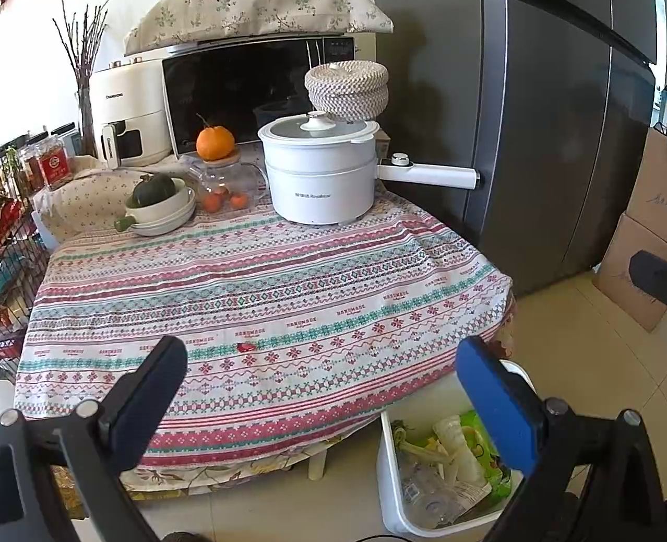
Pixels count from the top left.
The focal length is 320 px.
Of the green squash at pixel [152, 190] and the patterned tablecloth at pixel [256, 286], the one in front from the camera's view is the patterned tablecloth.
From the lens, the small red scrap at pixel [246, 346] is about 387 millimeters away.
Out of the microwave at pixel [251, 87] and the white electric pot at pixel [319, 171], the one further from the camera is the microwave.
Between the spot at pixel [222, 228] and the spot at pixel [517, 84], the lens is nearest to the spot at pixel [517, 84].
